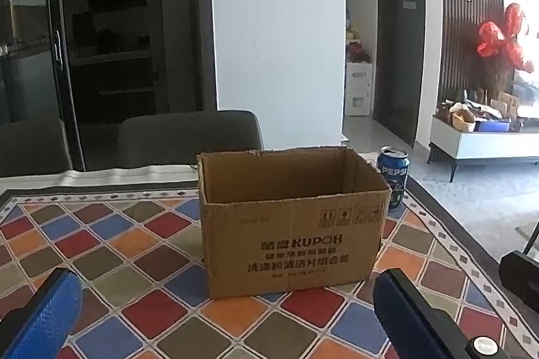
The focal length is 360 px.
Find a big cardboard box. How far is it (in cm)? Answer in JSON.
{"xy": [287, 219], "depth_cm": 39.9}
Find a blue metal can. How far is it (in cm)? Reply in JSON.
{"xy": [390, 161], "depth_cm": 59.2}
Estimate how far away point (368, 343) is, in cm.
36.4
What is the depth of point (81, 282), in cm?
48.0
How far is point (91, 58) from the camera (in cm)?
279.4
